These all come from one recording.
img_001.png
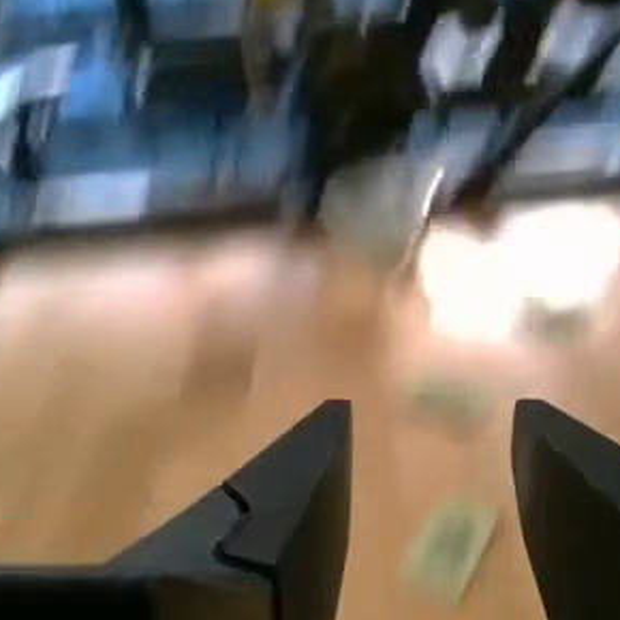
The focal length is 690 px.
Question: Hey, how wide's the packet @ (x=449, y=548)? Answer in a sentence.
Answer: The true width of the packet @ (x=449, y=548) is 0.032 m.

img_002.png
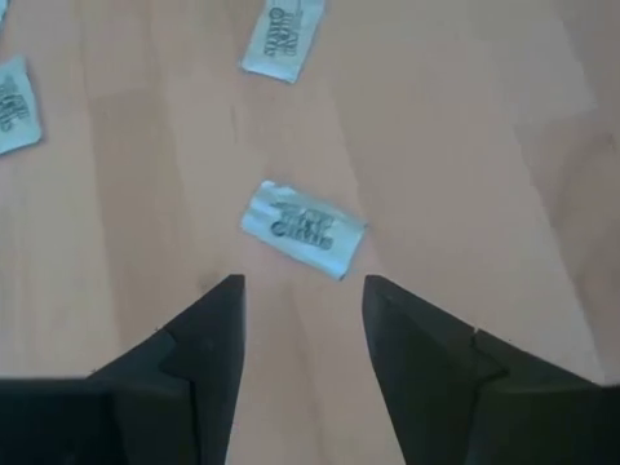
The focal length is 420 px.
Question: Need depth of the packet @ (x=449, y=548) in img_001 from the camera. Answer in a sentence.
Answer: The camera is separated from the packet @ (x=449, y=548) in img_001 by 0.334 m.

